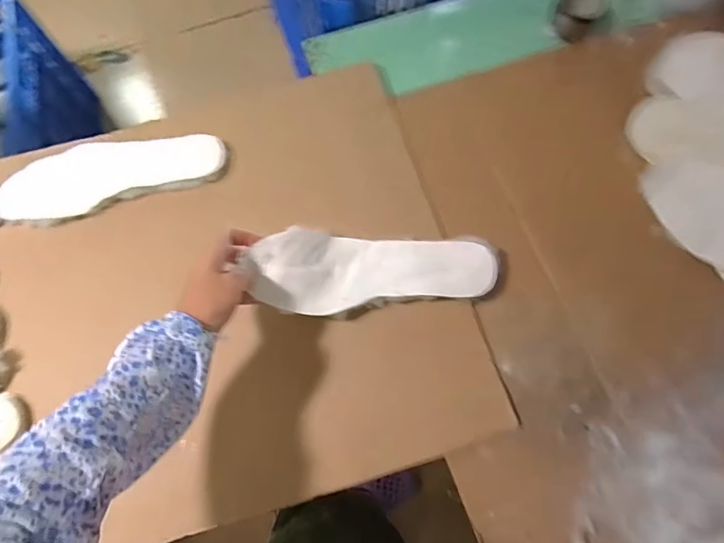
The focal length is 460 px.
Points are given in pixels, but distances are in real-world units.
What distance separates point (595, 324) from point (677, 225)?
0.568 feet

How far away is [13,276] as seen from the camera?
0.550 m

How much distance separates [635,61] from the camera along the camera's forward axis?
0.589 metres

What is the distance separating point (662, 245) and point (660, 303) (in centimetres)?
6.4

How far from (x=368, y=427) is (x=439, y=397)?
82 millimetres

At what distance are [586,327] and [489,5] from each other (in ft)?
1.567

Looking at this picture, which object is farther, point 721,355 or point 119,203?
point 119,203

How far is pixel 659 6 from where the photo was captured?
67.7 cm

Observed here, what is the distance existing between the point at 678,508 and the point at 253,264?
1.554 feet

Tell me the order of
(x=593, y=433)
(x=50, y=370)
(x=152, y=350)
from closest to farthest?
(x=152, y=350) → (x=593, y=433) → (x=50, y=370)

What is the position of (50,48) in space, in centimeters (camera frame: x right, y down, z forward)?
(-84.4, -60.4, 125.8)

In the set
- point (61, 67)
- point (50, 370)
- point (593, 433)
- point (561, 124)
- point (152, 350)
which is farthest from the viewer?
point (61, 67)

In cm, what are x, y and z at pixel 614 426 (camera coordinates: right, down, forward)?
(26.1, 16.1, 48.0)

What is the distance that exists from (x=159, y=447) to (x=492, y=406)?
0.323m

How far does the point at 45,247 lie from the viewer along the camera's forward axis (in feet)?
1.848

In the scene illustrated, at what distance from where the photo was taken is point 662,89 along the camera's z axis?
0.554m

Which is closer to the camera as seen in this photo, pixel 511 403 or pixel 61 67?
pixel 511 403

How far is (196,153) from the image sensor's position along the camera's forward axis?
573 mm

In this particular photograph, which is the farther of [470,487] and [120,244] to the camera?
[120,244]

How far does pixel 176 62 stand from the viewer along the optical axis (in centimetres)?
175.6

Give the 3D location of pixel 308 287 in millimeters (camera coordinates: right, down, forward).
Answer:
(-57, 18, 495)

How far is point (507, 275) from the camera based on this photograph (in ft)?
1.775

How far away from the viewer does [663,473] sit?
0.457m
